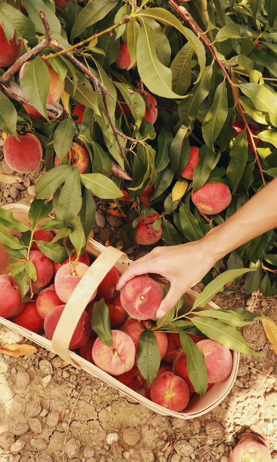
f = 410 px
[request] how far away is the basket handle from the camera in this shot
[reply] approx. 61.9 cm
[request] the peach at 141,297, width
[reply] approx. 7.0 cm
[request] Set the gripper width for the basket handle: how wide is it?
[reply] approx. 2.7 cm
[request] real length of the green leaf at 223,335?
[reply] approx. 12.6 cm
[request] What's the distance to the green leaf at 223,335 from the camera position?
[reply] approx. 64.1 cm
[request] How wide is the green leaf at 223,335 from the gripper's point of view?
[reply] approx. 3.0 cm
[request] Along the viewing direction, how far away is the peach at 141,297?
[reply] approx. 65.9 cm
